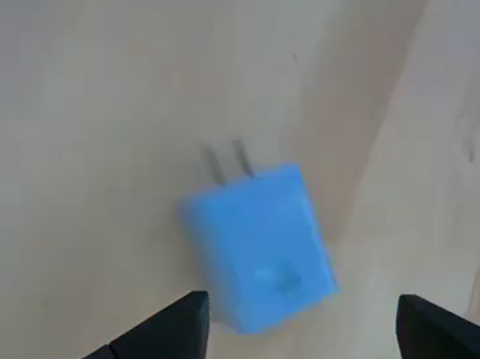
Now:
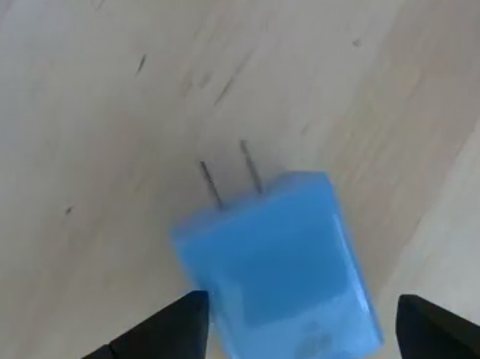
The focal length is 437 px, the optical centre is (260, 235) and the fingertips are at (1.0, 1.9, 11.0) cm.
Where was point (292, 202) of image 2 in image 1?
[272, 182]
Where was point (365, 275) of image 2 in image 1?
[322, 235]
